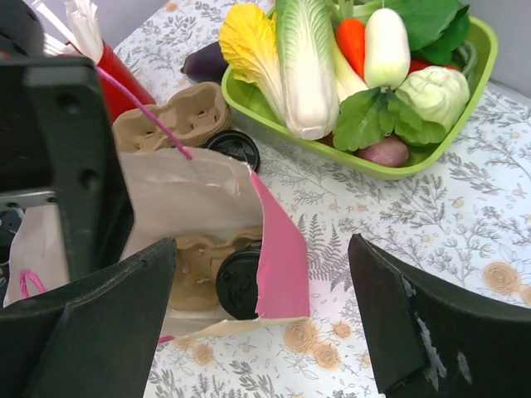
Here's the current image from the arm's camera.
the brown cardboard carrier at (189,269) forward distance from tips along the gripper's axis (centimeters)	13.0
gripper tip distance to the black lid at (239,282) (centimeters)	22.1
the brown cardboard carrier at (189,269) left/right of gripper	left
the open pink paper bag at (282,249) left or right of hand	right
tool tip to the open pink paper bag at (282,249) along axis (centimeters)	6.7
